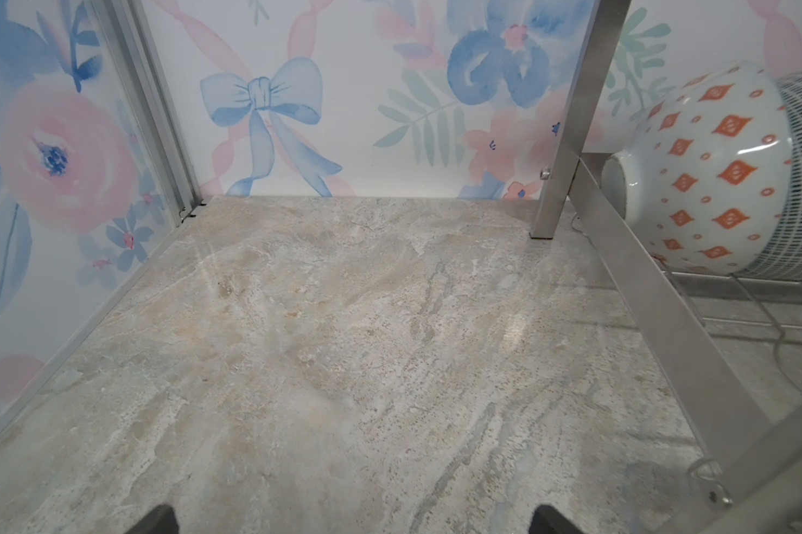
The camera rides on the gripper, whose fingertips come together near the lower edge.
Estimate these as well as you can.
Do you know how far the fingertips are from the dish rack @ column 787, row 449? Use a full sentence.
The fingertips are 12.1 cm from the dish rack @ column 787, row 449.
